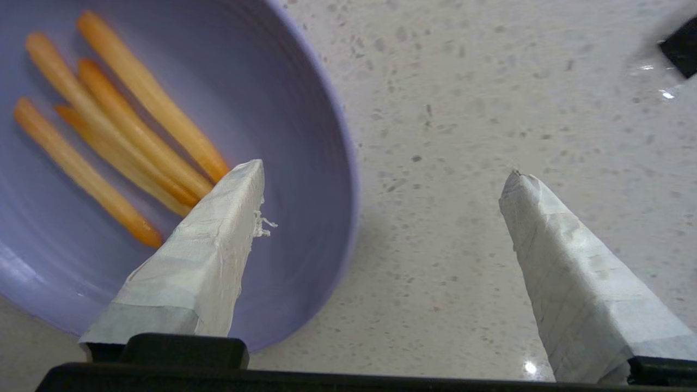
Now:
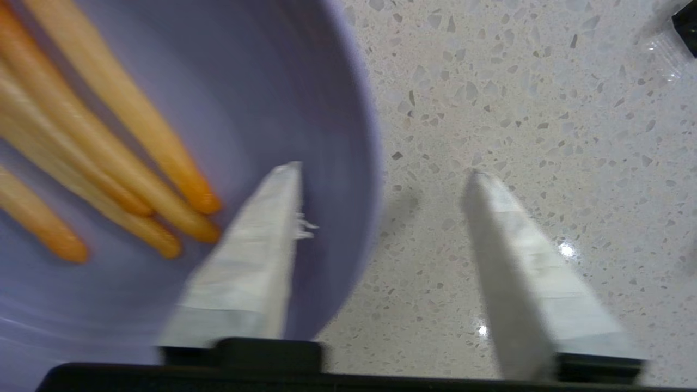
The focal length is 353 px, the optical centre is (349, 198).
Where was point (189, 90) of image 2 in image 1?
[255, 100]
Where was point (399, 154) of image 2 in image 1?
[419, 157]
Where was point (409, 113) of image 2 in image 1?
[427, 123]
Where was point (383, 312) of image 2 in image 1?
[403, 300]
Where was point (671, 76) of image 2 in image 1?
[664, 96]
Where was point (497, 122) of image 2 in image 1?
[504, 132]
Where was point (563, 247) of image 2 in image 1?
hidden
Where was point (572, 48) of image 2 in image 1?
[568, 70]
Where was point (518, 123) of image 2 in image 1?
[523, 134]
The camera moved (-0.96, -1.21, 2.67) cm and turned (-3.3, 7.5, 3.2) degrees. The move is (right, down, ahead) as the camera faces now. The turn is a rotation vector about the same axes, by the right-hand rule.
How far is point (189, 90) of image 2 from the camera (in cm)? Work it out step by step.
Match in image 1: (255, 100)
Lens distortion: small
Corrected for the turn = (255, 100) rotated by (3.3, -7.5, -3.2) degrees = (195, 80)
Shift in y = 80 - 90 = -10 px
Pixels from centre = 80 - 198 = -118 px
Depth = (focal length * move down - pixels from centre * move ahead) / shift = (353 * (-1.21) - (-118) * 2.67) / (-10) = (-427.13 - (-315.06)) / (-10) = -112.07 / (-10) = 11.2 cm
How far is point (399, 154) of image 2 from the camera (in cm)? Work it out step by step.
Match in image 1: (419, 157)
Lens distortion: small
Corrected for the turn = (419, 157) rotated by (3.3, -7.5, -3.2) degrees = (369, 135)
Shift in x = 369 - 399 = -30 px
Pixels from centre = 369 - 349 = 20 px
Depth = (focal length * move right - pixels from centre * move ahead) / shift = (353 * (-0.96) - 20 * 2.67) / (-30) = (-338.88 - 53.4) / (-30) = -392.28 / (-30) = 13.1 cm
